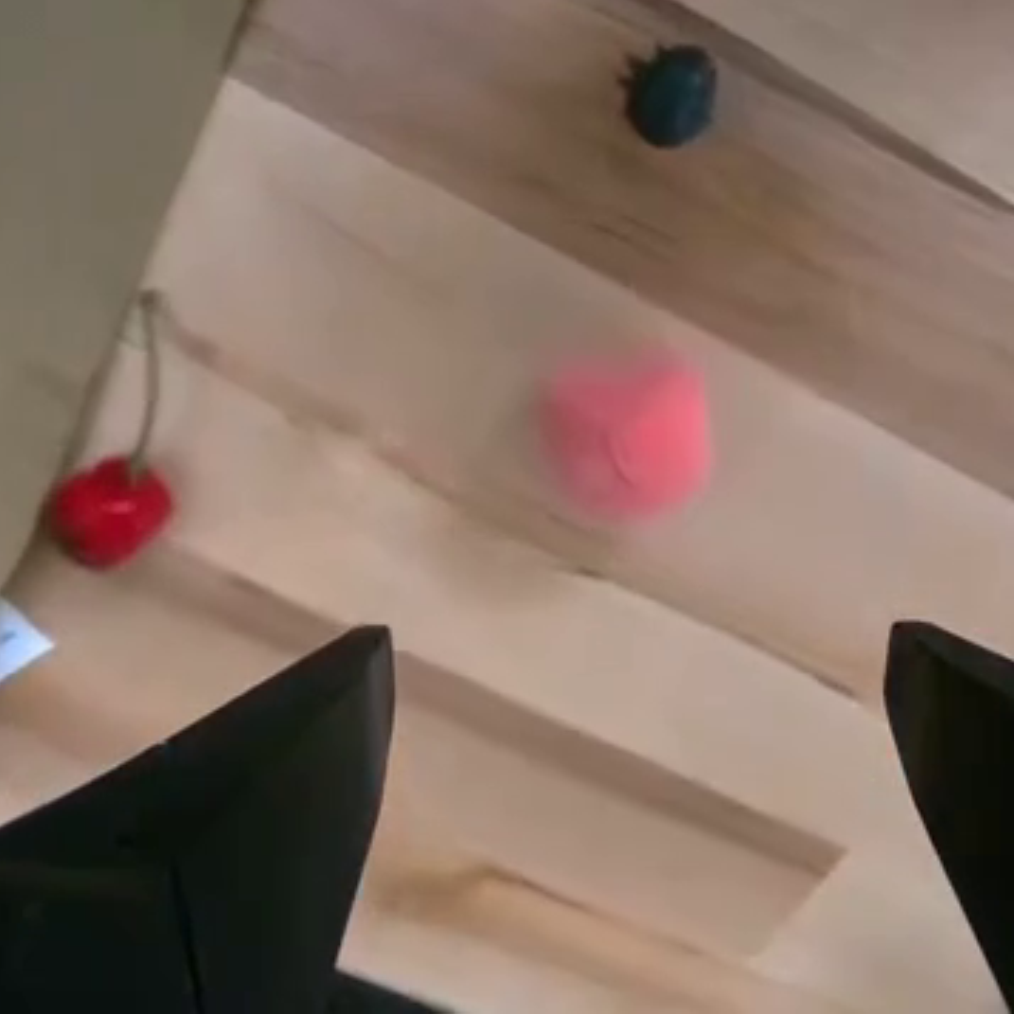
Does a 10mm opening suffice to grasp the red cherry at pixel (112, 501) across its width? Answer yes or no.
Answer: No.
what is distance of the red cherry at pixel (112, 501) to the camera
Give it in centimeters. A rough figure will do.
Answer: Maybe 17cm.
